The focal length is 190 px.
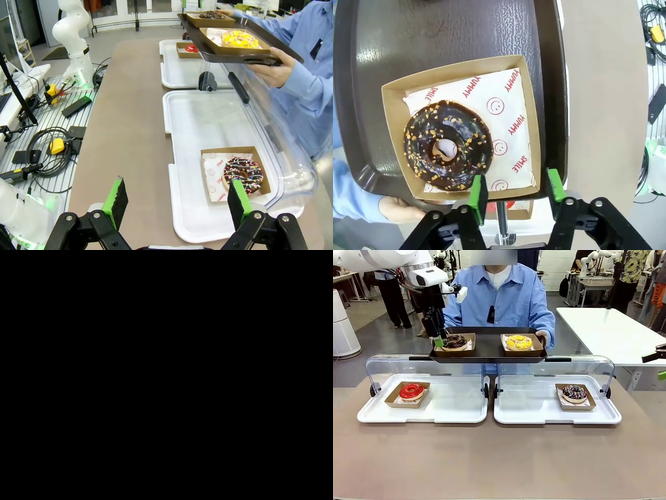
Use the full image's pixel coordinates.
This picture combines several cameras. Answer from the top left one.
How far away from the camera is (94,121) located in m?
0.562

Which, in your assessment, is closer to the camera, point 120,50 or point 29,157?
point 29,157

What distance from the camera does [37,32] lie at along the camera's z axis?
357.2 centimetres

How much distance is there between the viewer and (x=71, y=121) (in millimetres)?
774

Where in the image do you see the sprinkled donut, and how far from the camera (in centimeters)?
[242,174], 38.4 centimeters

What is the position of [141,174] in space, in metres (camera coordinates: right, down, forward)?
(-0.059, 0.108, 0.436)

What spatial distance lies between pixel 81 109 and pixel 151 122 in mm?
465

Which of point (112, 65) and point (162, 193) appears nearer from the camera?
point (162, 193)

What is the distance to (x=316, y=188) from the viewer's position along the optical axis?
22.8cm

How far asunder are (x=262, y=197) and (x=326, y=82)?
0.953 ft

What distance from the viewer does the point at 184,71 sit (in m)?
0.735

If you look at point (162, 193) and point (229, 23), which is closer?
point (162, 193)

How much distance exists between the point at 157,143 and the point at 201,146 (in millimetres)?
116

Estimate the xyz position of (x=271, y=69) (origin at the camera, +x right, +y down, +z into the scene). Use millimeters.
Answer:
(207, -117, 322)

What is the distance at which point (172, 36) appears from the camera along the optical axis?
343.0 centimetres

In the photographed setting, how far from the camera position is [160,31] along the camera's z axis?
3632mm

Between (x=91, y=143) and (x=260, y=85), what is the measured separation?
45.6 centimetres

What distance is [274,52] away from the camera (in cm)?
32.0
